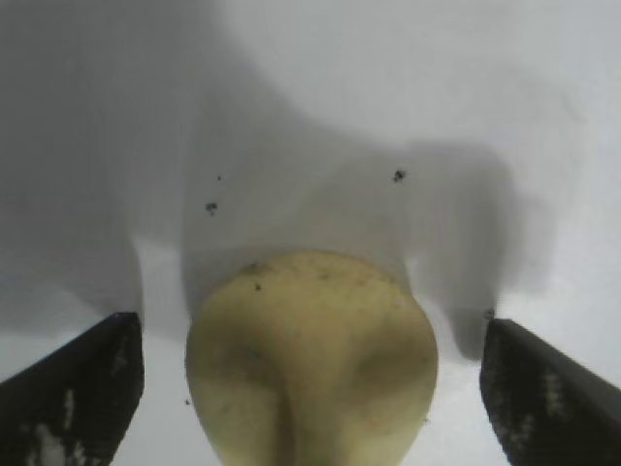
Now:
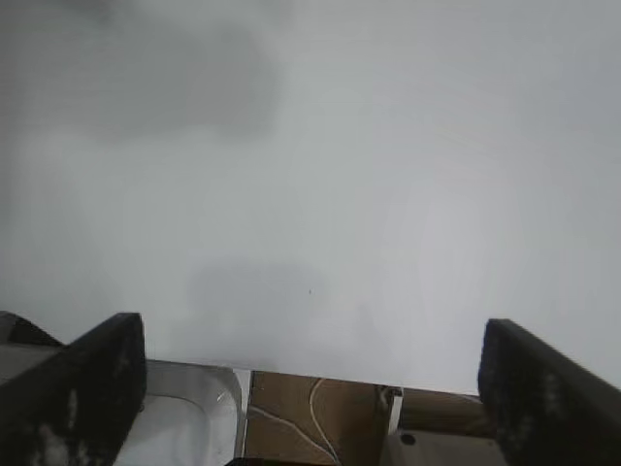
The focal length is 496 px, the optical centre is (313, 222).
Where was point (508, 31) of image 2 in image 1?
out of view
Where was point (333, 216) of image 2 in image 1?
out of view
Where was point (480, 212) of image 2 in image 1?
out of view
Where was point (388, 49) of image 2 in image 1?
out of view
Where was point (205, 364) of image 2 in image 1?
out of view
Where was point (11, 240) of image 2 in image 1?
out of view
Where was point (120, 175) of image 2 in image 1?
out of view
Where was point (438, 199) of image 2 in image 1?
out of view
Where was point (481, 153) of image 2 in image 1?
out of view
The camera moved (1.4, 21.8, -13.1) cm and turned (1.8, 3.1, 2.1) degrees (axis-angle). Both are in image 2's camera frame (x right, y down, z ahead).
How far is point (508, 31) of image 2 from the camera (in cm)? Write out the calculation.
Match in image 1: out of view, so can't triangulate
Depth by eye ≈ 28.1 cm
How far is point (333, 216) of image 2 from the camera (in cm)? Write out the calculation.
Match in image 1: out of view, so can't triangulate
Depth by eye ≈ 30.0 cm
